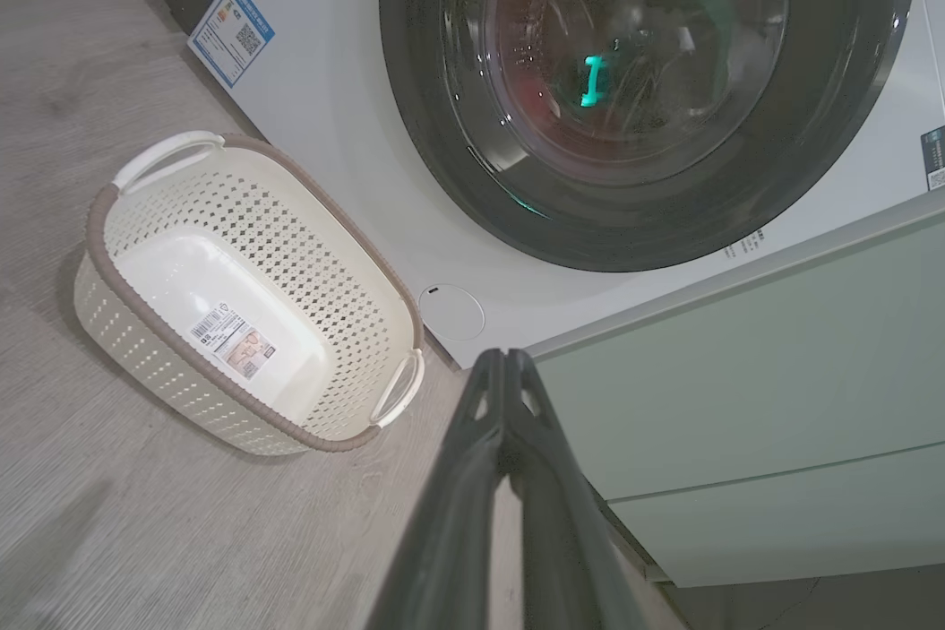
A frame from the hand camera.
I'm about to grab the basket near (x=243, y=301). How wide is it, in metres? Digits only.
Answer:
0.308
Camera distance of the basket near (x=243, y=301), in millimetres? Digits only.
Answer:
524
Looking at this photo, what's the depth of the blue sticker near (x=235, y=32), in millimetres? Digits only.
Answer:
539
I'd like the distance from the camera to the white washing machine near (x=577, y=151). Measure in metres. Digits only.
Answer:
0.527
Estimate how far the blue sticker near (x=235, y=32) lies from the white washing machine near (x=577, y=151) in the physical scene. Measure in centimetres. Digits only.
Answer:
45.7
